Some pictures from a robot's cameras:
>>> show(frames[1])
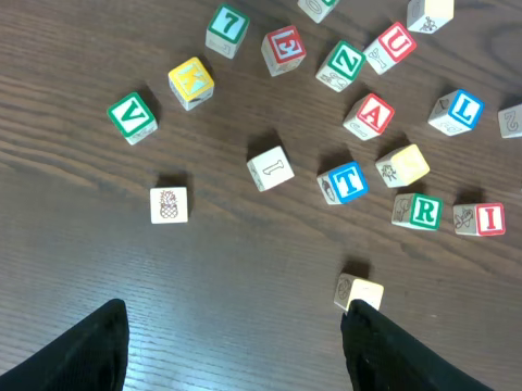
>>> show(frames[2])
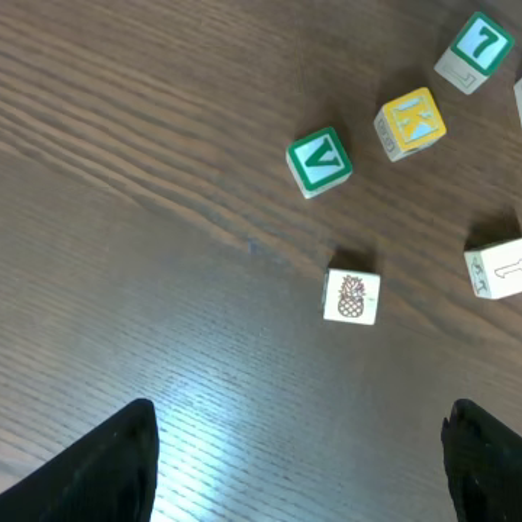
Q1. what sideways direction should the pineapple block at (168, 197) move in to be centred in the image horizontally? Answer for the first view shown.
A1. right

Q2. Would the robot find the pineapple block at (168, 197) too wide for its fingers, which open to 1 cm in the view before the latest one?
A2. Yes

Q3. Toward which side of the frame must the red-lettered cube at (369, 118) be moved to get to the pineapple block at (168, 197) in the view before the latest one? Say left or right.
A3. left

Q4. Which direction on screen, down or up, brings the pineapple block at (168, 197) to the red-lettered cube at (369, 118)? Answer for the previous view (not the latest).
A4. up

